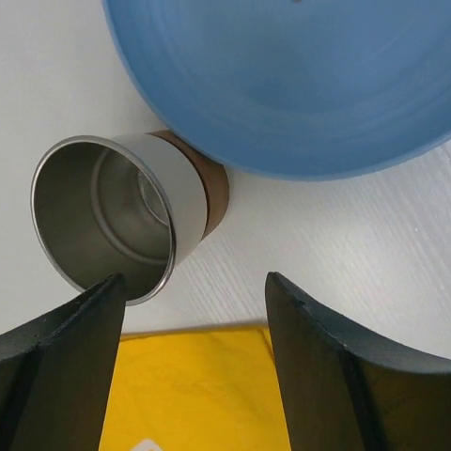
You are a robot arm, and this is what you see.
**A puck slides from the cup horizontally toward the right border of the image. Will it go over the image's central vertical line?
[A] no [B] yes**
[B]

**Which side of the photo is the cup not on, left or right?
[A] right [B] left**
[A]

